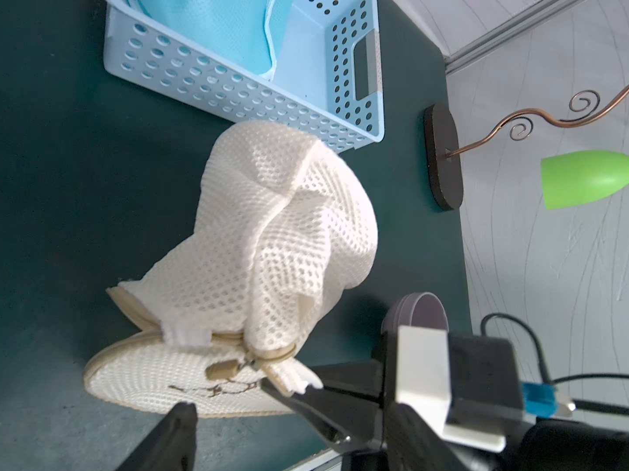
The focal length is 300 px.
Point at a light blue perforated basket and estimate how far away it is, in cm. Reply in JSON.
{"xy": [321, 95], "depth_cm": 41.0}
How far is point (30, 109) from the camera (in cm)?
21.4
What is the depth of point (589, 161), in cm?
43.6
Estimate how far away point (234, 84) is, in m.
0.25
